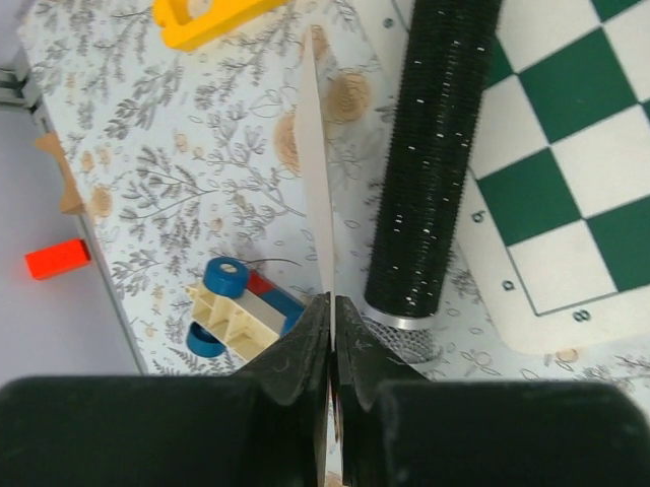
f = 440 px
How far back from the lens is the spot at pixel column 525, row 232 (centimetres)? 20.9 cm
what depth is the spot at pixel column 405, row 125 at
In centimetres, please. 19.7 cm
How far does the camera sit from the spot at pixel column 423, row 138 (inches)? 7.6 in
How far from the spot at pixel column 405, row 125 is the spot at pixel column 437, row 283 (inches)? 3.0 in
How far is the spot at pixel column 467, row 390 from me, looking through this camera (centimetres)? 3.3 cm
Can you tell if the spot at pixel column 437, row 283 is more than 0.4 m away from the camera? No
